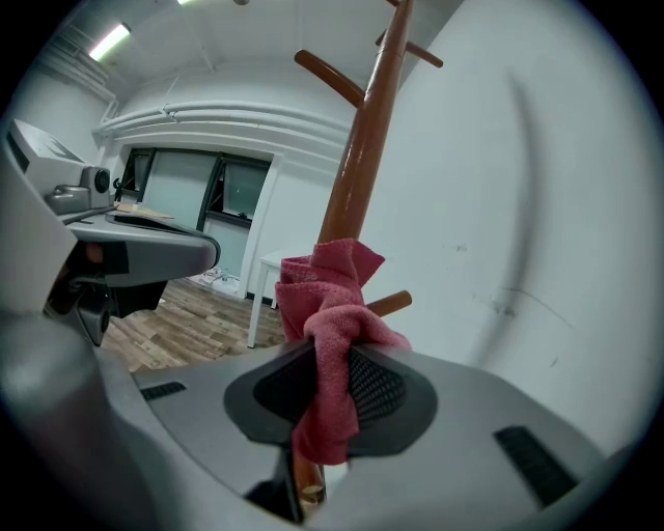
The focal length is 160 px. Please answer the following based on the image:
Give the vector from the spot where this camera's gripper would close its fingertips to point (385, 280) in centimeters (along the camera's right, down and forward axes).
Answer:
(19.1, 0.9, 42.3)

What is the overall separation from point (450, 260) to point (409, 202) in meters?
0.310

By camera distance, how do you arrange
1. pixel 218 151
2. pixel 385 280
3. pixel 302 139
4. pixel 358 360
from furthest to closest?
pixel 218 151 → pixel 302 139 → pixel 385 280 → pixel 358 360

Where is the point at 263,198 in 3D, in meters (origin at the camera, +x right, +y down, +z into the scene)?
(-0.871, -0.803, 1.777)

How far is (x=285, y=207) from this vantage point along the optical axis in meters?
1.813

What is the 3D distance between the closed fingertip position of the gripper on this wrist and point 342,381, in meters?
0.034

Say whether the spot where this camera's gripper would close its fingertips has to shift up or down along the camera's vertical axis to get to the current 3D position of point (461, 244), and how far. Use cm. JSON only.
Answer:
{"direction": "up", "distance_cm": 9.0}

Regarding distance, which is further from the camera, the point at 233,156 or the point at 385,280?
the point at 233,156

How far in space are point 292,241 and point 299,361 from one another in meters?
1.901

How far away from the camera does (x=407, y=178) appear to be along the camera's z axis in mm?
557

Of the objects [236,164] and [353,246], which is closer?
[353,246]

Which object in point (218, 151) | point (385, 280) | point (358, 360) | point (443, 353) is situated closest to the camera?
point (358, 360)

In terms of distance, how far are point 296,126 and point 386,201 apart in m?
1.363

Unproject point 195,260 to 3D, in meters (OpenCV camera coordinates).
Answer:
(-0.084, -0.001, 0.078)

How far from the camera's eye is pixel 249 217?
2.140 m

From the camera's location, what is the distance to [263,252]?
1.901m

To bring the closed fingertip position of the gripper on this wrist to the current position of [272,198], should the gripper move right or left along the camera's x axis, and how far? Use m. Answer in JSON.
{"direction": "left", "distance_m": 0.741}

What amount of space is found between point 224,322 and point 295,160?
194.9 centimetres

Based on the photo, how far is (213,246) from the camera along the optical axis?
0.297 feet

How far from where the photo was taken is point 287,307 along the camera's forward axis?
0.107m

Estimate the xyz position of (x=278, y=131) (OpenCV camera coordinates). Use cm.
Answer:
(-61.2, -148.6, 140.3)

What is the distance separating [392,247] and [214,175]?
263.7 cm

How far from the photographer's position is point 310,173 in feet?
5.673

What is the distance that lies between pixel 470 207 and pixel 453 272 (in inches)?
5.42

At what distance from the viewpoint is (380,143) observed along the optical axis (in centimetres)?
10.2

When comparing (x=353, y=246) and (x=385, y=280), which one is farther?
(x=385, y=280)

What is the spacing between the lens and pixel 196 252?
0.253 ft
